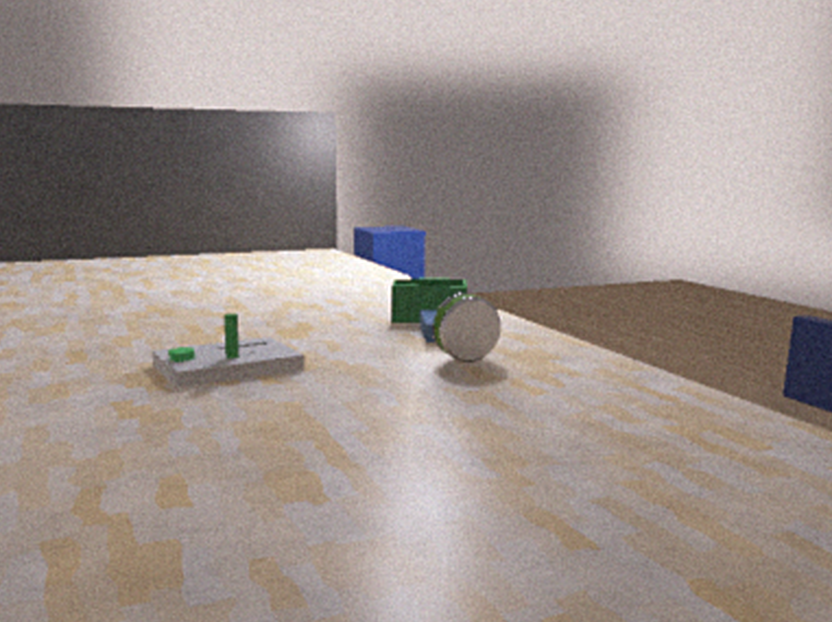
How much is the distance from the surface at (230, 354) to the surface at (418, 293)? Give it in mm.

382 mm

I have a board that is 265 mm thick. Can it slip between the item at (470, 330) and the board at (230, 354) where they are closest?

no

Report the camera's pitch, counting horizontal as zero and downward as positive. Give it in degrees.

11°

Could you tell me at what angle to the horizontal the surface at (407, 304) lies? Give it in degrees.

90°

